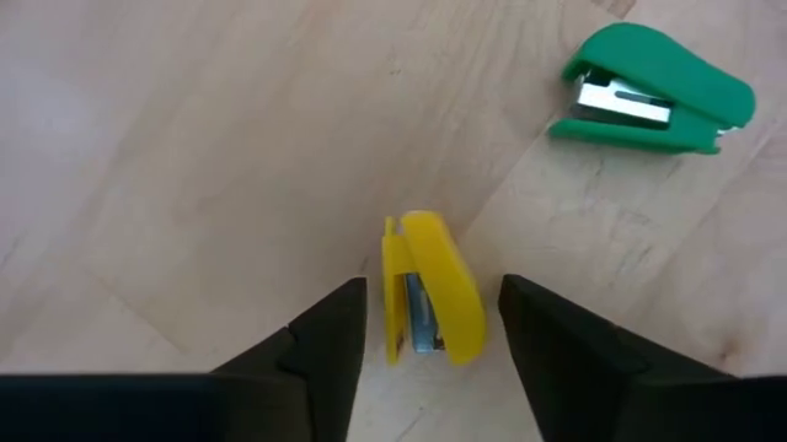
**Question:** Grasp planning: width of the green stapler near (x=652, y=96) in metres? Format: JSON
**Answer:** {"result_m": 0.025}

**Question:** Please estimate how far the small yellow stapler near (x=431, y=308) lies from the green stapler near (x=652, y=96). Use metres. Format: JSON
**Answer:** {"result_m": 0.072}

